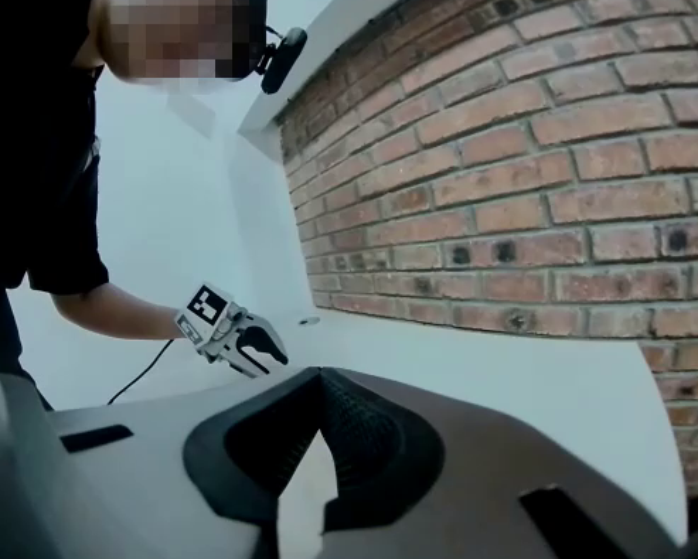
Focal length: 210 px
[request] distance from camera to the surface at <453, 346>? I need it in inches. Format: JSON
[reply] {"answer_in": 14.3}
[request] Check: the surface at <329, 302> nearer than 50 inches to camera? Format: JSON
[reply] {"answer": true}
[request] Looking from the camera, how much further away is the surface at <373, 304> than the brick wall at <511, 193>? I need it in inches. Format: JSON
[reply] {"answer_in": 10.9}
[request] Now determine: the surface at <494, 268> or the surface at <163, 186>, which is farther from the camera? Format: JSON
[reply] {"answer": "surface at <163, 186>"}
